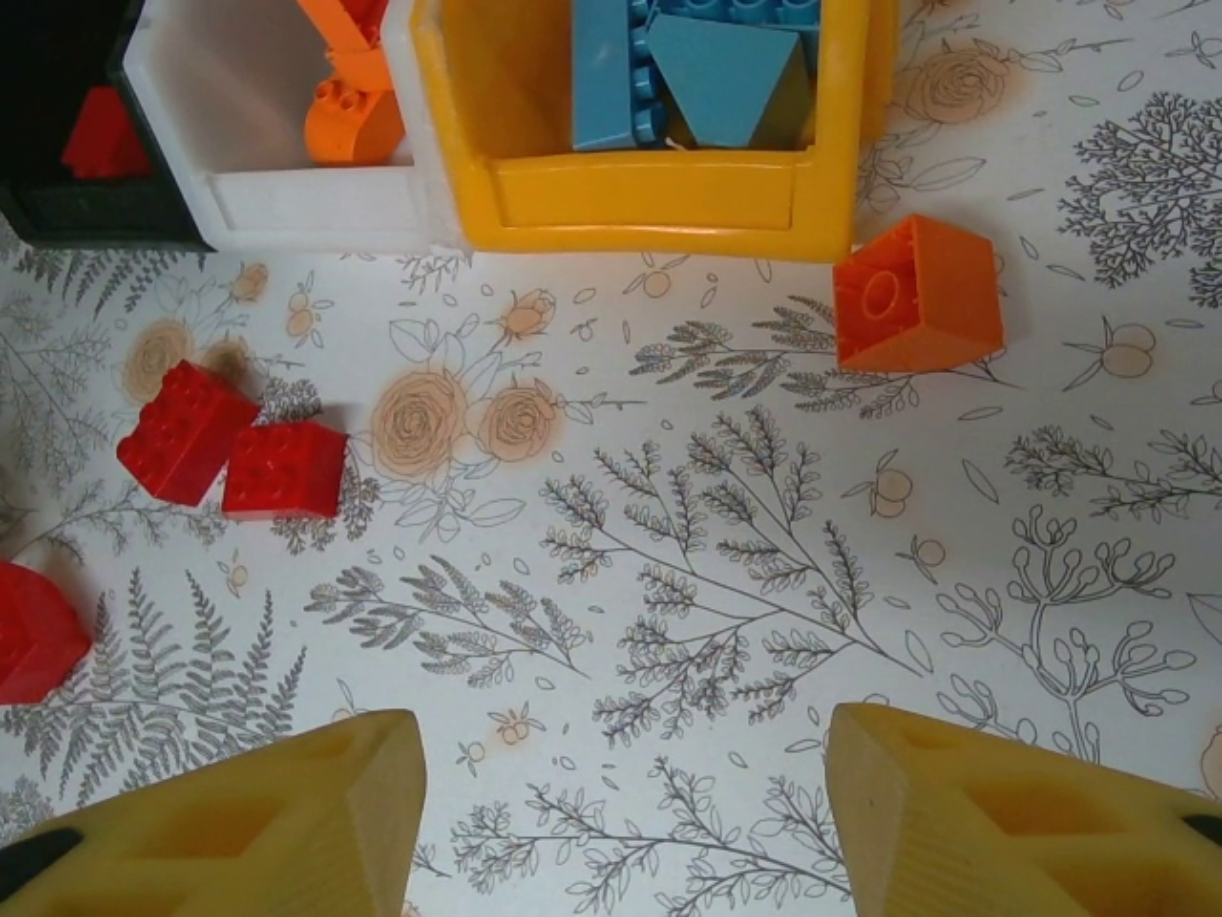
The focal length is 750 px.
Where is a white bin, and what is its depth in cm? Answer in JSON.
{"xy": [287, 191], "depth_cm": 25.8}
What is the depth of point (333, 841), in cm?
6.7
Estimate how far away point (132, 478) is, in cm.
31.3
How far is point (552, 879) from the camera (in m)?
0.210
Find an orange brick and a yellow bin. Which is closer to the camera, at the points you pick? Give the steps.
Orange brick: pixel (917, 291), depth ≈ 18.5 cm
Yellow bin: pixel (650, 207), depth ≈ 21.0 cm
Depths: 18.5 < 21.0
Answer: orange brick
